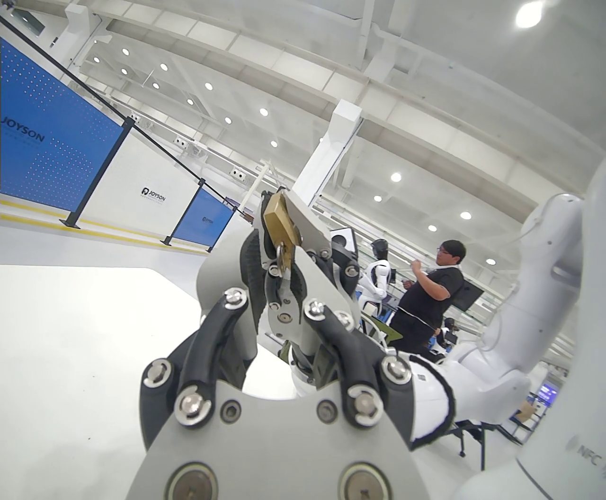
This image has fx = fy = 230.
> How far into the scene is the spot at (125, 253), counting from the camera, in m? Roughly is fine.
2.2 metres
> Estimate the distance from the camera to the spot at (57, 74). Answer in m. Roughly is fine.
1.4 metres
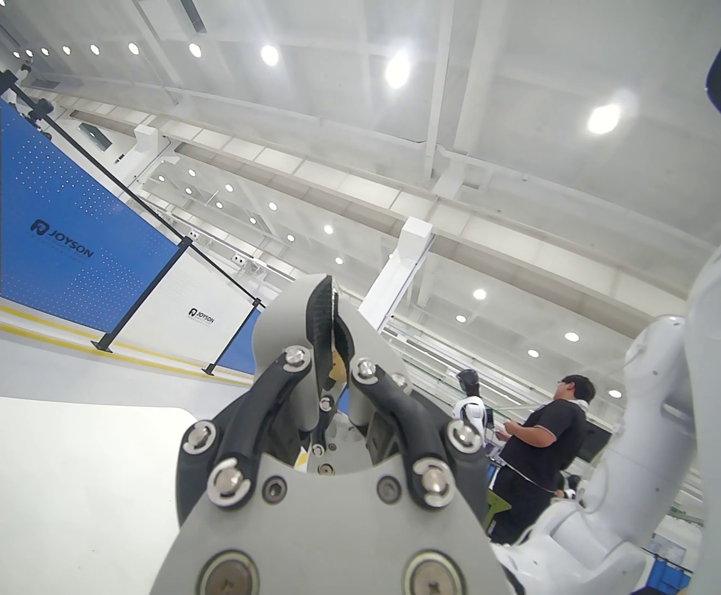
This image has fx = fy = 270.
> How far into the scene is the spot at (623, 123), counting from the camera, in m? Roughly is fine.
2.2 metres
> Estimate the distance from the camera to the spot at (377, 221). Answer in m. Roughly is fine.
5.1 metres
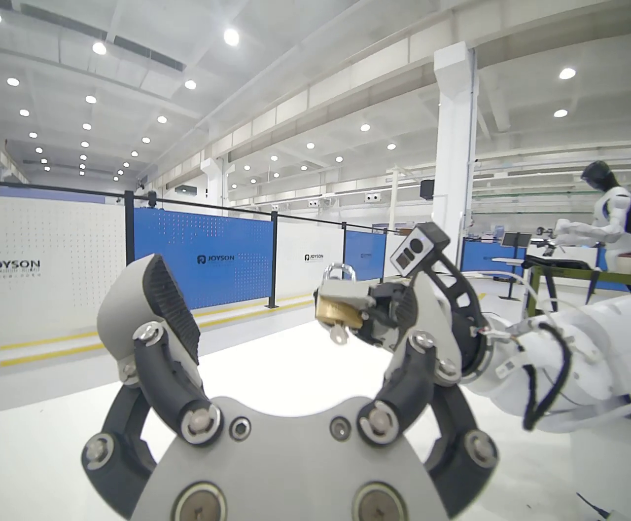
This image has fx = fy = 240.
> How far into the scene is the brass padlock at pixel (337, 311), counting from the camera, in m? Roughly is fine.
0.2 metres
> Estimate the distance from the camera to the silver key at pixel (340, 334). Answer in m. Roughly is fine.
0.2 metres
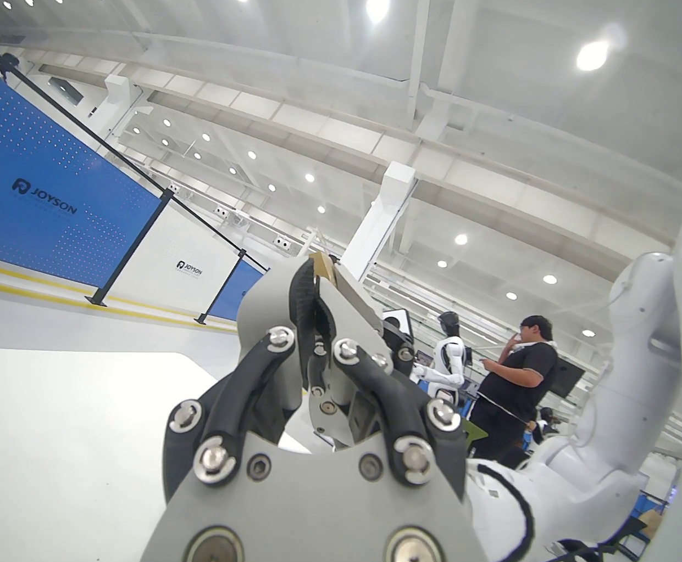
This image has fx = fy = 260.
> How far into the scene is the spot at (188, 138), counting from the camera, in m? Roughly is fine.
6.7 metres
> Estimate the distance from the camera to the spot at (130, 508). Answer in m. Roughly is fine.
0.2 metres
